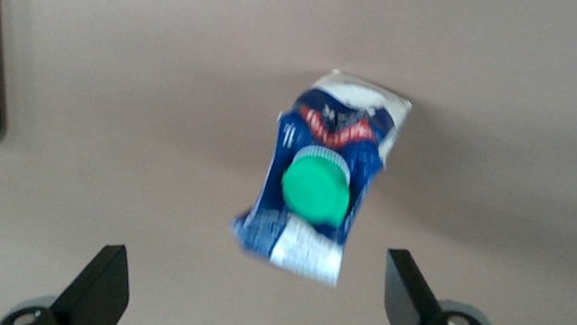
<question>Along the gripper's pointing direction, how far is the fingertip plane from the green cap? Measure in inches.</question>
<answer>2.3 in</answer>
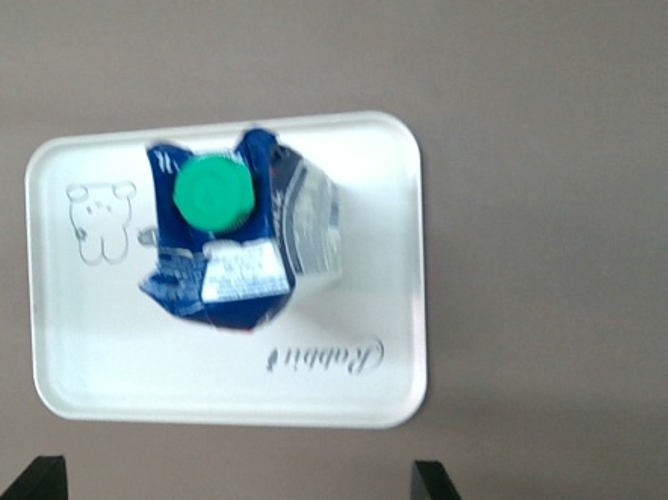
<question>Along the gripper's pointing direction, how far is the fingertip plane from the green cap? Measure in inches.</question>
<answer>3.3 in</answer>
